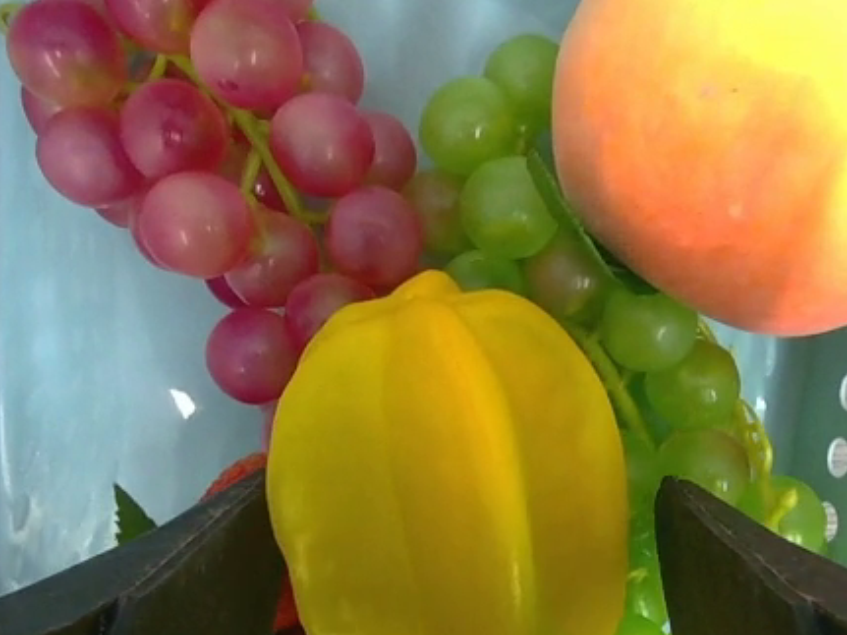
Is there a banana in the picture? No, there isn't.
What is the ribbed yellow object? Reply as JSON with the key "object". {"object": "star fruit"}
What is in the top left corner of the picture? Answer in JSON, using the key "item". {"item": "bunch of red grapes"}
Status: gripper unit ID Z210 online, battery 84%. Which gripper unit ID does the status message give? Z210
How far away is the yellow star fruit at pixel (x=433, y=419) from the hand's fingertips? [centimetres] 6 centimeters
